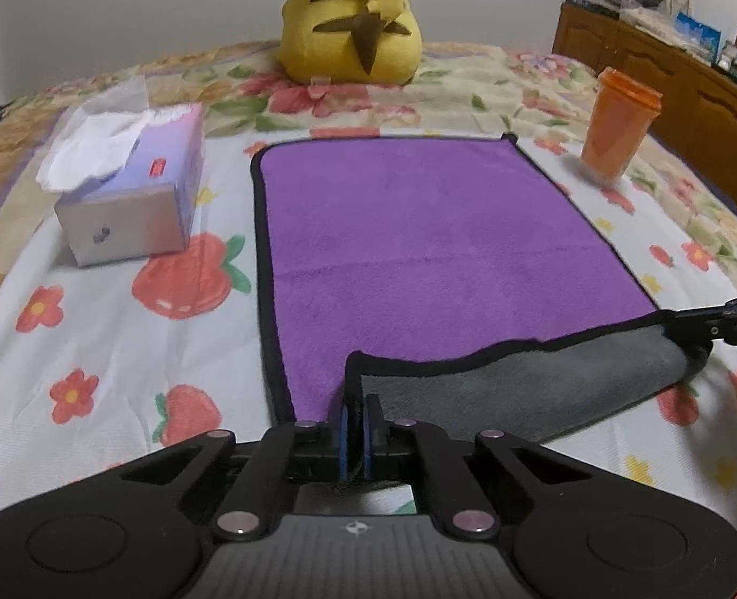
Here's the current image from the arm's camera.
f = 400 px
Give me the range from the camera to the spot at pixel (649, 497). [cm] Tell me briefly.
The camera is 5.6 cm from the spot at pixel (649, 497).
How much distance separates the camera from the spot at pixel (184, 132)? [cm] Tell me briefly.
26.2 cm or so.
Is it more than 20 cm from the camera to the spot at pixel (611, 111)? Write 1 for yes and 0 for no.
1
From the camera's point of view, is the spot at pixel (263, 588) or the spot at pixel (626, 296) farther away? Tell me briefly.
I think the spot at pixel (626, 296).
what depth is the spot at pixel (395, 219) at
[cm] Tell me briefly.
About 29.1 cm.
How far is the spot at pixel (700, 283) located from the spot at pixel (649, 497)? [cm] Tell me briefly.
I'd say 38.2 cm.
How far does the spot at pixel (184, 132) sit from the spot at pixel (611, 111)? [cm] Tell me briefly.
It comes to 42.1 cm.
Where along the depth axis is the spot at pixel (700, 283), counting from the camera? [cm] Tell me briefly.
Approximately 30.2 cm.
